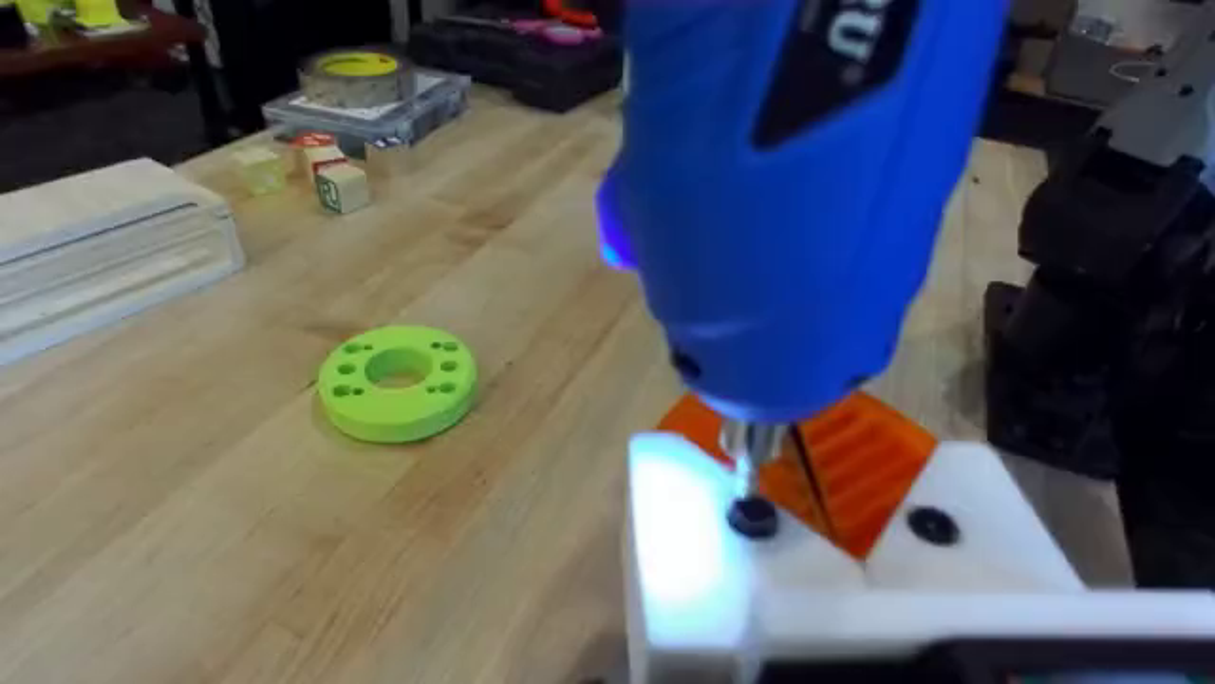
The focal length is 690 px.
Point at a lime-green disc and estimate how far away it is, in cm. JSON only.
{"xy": [399, 373], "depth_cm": 41.9}
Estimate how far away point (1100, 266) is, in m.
0.373
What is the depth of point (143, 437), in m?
0.371
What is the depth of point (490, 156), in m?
0.698
